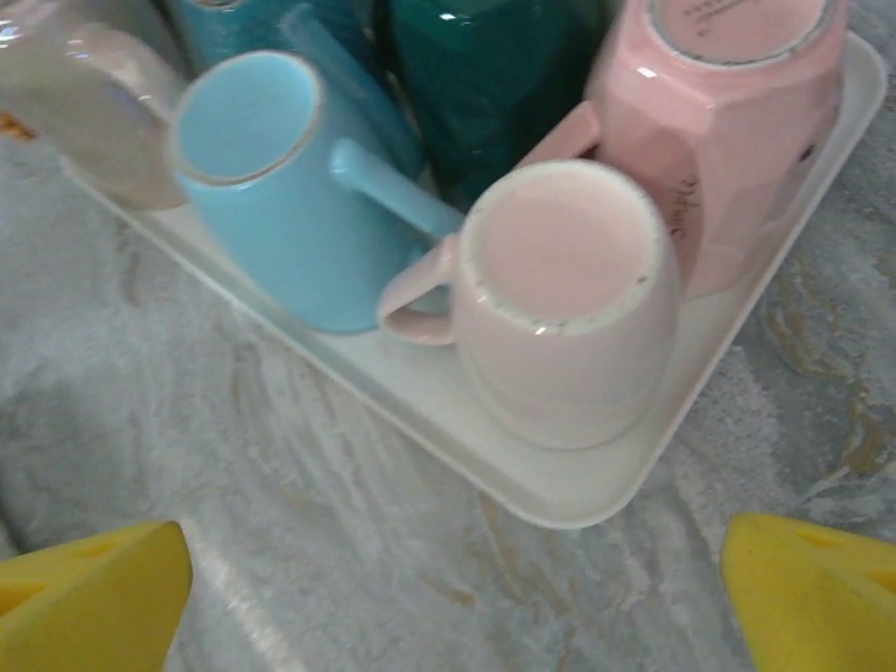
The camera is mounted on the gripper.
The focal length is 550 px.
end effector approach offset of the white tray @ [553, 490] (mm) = 104
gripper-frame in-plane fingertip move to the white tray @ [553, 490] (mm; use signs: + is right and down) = [41, 79]
